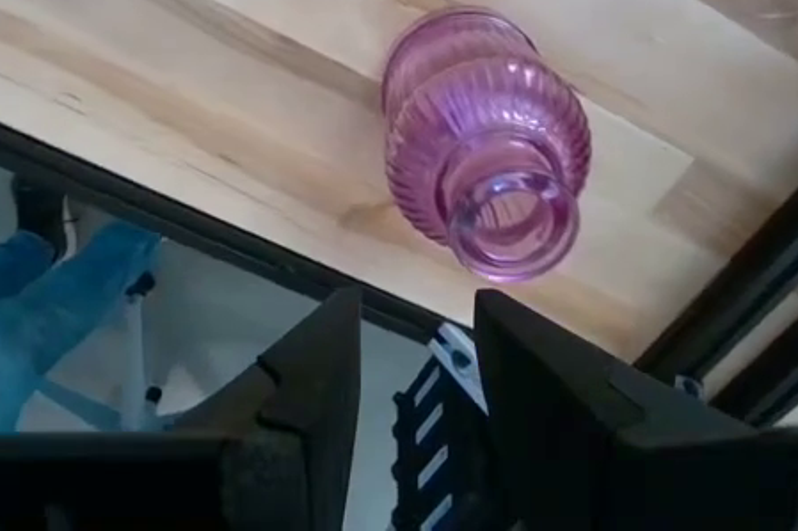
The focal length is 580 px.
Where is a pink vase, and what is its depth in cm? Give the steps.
Location: (486, 119)
Edge pixels: (385, 151), (589, 137)
Apparent size = sqrt((589 - 385)^2 + (151 - 137)^2) = 204 px
Actual size ≈ 5.8 cm
Depth = focal length * actual size / apparent size = 580 * 5.8 / 204 = 16.5 cm
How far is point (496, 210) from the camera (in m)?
0.14
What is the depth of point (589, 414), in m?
0.06
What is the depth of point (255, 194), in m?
0.28
